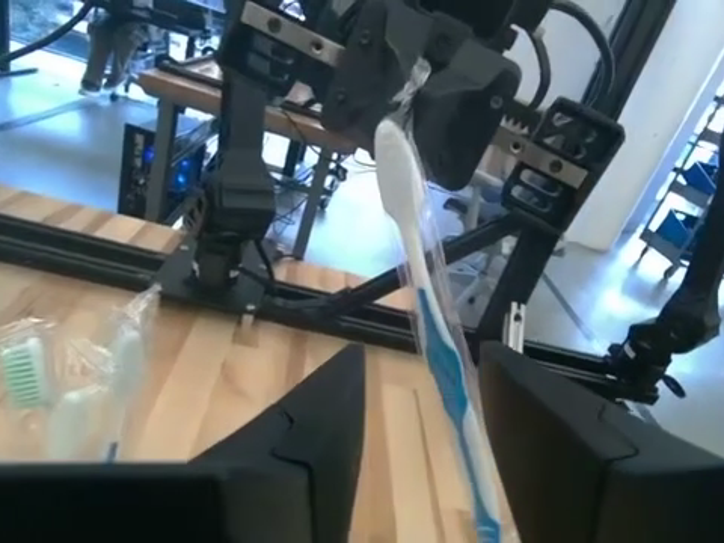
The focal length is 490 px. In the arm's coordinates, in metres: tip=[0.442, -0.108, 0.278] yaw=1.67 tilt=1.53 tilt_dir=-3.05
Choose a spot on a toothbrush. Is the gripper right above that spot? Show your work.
Toothbrush: at (398, 165)
Going straight down, the gripper lands: below the image
Error right in the image ~ -0.015 m
Error up in the image ~ 0.057 m
Image right, in the arm's axes = (cos(yaw), sin(yaw)) = (cos(1.67), sin(1.67)) = (-0.099, 0.995)
Image up, in the arm's axes = (-sin(yaw), cos(yaw)) = (-0.995, -0.099)
Move = error right * image right + error up * image up = -0.015 * (-0.099, 0.995) + 0.057 * (-0.995, -0.099) = (-0.055, -0.021) m
Goal = tip + move = (0.442, -0.108) + (-0.055, -0.021) = (0.387, -0.129) m
Length of the move = sqrt((-0.055)**2 + (-0.021)**2) = 0.059 m
Lined up (within 0.02 m)? 0.059 >= 0.02, so no
